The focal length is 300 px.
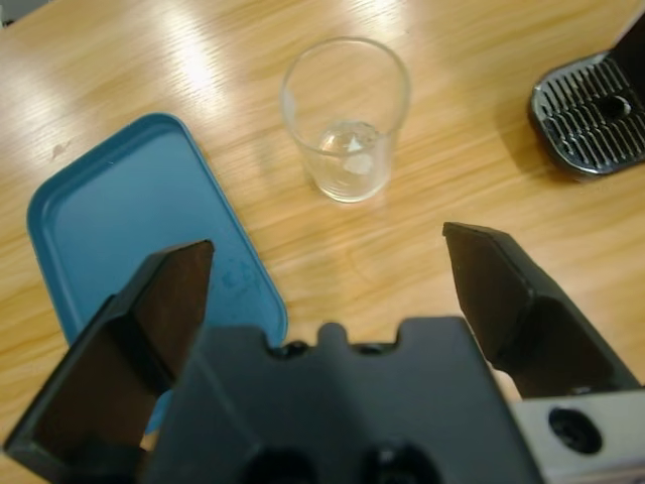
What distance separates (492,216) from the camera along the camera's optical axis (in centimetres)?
22.0

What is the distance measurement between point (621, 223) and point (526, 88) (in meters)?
0.122

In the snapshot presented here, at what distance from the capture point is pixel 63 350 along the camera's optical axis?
0.248 m

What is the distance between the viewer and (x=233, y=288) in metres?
0.236

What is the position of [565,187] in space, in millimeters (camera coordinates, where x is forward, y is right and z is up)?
(216, 172, 54)

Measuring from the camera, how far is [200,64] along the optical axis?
27.2 cm

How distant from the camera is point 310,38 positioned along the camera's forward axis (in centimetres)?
26.1

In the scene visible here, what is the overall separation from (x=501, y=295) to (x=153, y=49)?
1.184ft

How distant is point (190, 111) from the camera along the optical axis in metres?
0.267

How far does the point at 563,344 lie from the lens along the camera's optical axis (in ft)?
0.223

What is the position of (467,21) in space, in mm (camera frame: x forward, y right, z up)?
(244, 114, 198)

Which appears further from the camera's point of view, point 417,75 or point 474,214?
point 417,75

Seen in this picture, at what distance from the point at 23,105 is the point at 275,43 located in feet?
0.890

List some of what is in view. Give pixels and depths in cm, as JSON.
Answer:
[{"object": "tray", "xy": [132, 233], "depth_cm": 25.6}]

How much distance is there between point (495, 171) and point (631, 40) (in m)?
0.113

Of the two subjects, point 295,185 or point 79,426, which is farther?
point 295,185

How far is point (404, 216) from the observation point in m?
0.229
